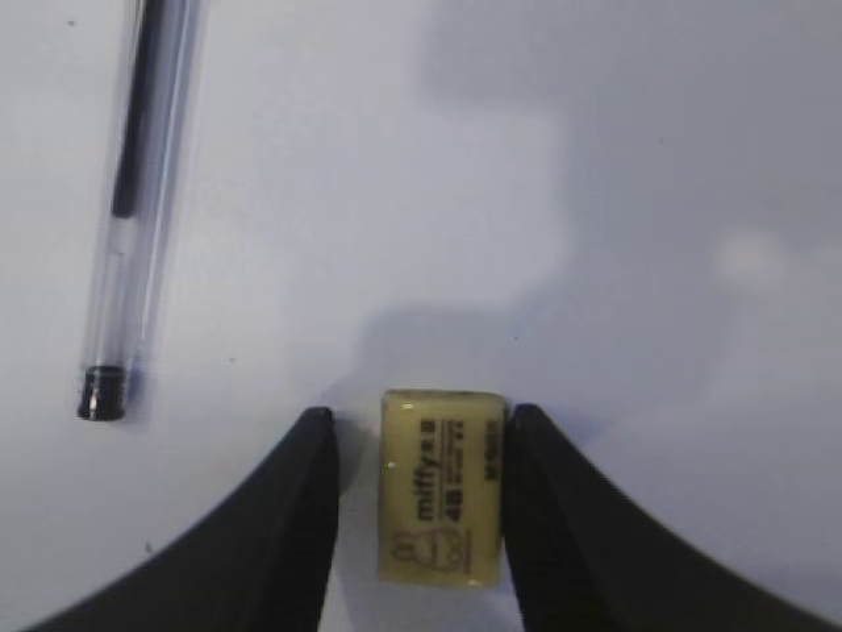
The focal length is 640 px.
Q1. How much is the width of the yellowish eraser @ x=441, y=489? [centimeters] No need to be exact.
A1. 2 cm

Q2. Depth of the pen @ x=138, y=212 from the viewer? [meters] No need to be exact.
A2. 0.12 m

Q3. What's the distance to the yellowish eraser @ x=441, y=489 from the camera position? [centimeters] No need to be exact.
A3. 11 cm

